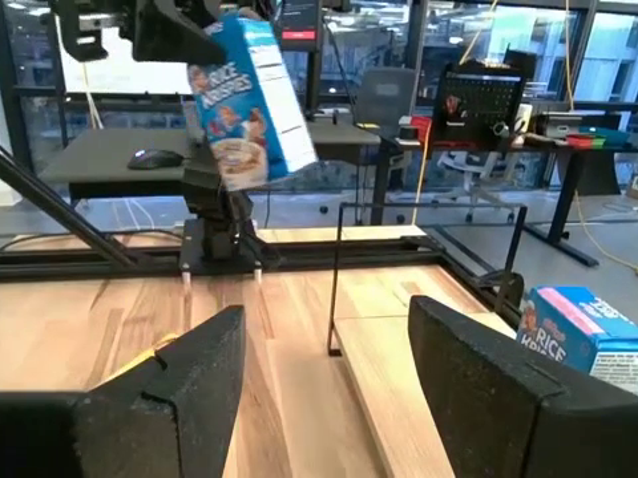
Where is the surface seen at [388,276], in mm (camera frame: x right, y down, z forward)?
(111, 61, 706)

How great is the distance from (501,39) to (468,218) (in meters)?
1.53

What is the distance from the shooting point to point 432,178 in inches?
143.73

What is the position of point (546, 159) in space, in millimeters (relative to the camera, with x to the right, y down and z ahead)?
(1954, -681, 3820)

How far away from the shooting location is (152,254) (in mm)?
679

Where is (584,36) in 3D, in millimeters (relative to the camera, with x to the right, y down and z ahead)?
(2284, -1754, 3843)

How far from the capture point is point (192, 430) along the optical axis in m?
0.06

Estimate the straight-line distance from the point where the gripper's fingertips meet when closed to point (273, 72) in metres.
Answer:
0.28

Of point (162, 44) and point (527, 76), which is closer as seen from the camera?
point (162, 44)

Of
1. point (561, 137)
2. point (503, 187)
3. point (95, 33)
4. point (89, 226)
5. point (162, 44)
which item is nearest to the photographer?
point (95, 33)

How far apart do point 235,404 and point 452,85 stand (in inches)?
93.34

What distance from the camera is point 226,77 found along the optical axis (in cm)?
33.4

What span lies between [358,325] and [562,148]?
8.688 feet

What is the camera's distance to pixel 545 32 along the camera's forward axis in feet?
12.30

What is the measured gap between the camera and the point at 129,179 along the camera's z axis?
94.0 cm

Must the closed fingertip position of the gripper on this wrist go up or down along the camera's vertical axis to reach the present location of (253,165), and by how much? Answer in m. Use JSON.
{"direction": "up", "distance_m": 0.077}

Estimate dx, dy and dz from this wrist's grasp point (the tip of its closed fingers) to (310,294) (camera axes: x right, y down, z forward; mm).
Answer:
(-17, 62, 523)

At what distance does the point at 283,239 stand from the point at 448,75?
176.3 cm

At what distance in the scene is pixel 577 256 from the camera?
10.290 ft

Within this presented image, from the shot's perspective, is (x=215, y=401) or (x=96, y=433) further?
(x=215, y=401)

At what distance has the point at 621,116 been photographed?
4.28m

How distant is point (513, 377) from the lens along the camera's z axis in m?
0.07

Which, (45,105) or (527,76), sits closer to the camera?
(527,76)

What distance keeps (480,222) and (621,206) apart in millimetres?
1734

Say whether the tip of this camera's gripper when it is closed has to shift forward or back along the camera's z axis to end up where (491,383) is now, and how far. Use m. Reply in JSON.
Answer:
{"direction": "back", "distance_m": 0.038}

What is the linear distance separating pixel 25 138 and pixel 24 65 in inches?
21.14

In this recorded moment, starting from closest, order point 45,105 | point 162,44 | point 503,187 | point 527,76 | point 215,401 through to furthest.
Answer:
point 215,401, point 162,44, point 527,76, point 45,105, point 503,187
